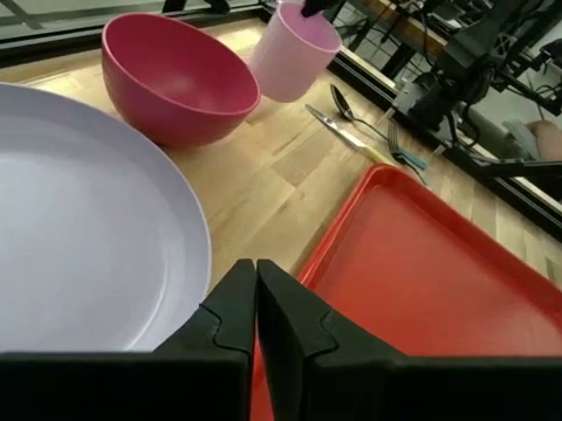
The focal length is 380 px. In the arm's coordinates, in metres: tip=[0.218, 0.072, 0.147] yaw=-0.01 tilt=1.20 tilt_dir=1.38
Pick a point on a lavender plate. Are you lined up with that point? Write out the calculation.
Lavender plate: at (0, 222)
Where the gripper would land if lowered straight down: below the picture
Gap right in the picture ≈ -0.112 m
Gap up in the picture ≈ 0.115 m
Picture right, in the arm's axes = (cos(yaw), sin(yaw)) = (cos(-0.01), sin(-0.01)) = (1.000, -0.010)
Picture up, in the arm's axes = (-sin(yaw), cos(yaw)) = (0.010, 1.000)
Move = gap right * picture right + gap up * picture up = -0.112 * (1.000, -0.010) + 0.115 * (0.010, 1.000) = (-0.111, 0.116) m
Target = tip + move = (0.218, 0.072) + (-0.111, 0.116) = (0.107, 0.188) m
Distance to move = sqrt((-0.111)^2 + 0.116^2) = 0.161 m
Lined up (within 0.02 m)? 0.161 >= 0.02, so no
